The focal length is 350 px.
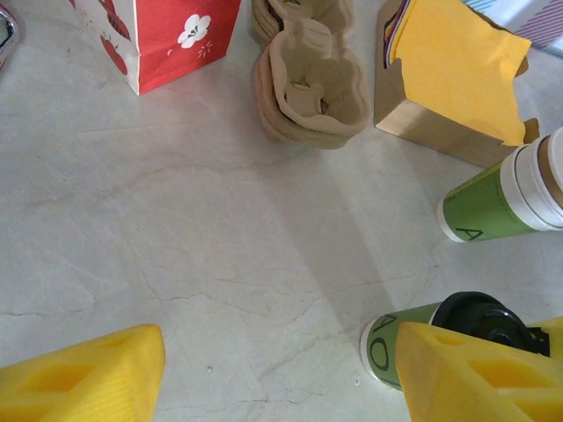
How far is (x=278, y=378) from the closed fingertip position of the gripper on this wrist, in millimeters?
226

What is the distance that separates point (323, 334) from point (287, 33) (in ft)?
0.920

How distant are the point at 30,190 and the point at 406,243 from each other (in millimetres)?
362

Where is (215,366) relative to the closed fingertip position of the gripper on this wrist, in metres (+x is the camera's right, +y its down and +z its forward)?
(-0.050, 0.090, 0.185)

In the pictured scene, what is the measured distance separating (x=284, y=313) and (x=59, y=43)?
32.3 cm

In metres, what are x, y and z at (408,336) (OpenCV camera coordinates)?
(0.033, 0.031, 0.085)

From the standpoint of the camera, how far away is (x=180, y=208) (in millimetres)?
308

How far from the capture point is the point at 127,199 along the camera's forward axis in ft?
0.967

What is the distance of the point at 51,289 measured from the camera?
0.255 m

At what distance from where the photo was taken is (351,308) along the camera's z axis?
33.6 cm

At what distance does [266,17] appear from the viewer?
338 millimetres

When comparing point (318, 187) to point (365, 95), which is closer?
point (365, 95)

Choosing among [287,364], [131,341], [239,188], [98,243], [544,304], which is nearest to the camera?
[131,341]

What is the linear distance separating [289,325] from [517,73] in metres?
0.491

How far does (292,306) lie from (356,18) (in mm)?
401

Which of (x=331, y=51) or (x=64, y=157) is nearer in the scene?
(x=64, y=157)

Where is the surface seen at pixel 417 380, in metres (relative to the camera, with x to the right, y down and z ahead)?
(0.033, 0.040, 0.081)

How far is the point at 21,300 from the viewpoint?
0.247m

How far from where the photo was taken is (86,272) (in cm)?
26.7

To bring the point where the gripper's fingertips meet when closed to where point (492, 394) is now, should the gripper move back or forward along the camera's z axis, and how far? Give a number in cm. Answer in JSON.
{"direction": "back", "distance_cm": 3.5}

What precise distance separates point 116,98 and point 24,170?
101 millimetres

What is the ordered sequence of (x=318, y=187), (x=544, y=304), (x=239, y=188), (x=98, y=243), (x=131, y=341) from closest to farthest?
(x=131, y=341)
(x=98, y=243)
(x=239, y=188)
(x=318, y=187)
(x=544, y=304)

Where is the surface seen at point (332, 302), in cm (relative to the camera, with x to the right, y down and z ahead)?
(5.4, 8.7, 33.1)

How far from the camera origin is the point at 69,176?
0.284 metres

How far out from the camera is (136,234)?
28.9 cm

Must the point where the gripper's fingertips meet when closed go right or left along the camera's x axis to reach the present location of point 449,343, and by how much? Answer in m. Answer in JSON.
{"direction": "right", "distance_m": 0.038}
